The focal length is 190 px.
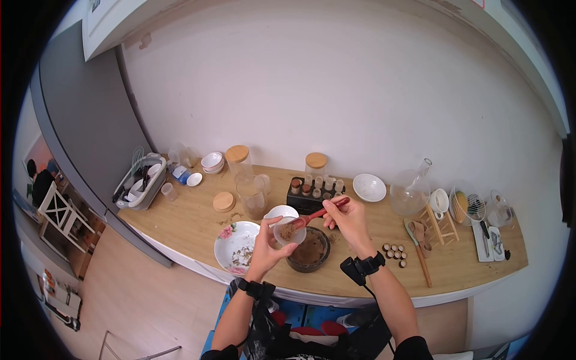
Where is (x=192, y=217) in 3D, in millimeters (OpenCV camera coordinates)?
(-430, 153, 688)

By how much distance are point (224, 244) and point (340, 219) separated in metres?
0.453

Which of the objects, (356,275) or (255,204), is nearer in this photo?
(356,275)

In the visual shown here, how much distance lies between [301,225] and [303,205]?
0.274 metres

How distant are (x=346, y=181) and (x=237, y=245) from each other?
0.500m

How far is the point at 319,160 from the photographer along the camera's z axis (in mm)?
727

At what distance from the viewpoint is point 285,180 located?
0.834 metres

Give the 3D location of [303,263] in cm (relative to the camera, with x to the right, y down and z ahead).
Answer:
(2.5, 23.8, 50.0)

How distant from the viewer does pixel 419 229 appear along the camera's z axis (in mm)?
598

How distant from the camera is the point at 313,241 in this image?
573mm

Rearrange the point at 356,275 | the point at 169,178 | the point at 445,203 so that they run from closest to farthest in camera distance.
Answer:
the point at 356,275 → the point at 445,203 → the point at 169,178

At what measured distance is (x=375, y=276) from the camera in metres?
0.308

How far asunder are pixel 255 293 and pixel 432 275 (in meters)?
0.626

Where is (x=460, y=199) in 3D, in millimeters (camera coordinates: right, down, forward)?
(803, 90, 618)

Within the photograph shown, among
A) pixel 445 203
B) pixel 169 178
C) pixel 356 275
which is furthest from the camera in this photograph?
pixel 169 178

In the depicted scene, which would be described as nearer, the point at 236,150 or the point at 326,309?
the point at 236,150

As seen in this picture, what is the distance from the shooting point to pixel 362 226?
32.9 centimetres

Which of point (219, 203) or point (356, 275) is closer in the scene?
point (356, 275)

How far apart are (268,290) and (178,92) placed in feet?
6.741

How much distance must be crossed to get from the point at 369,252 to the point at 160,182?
956mm

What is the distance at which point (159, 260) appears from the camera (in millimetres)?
1029

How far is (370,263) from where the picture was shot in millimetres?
303

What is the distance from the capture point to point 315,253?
54.6 centimetres
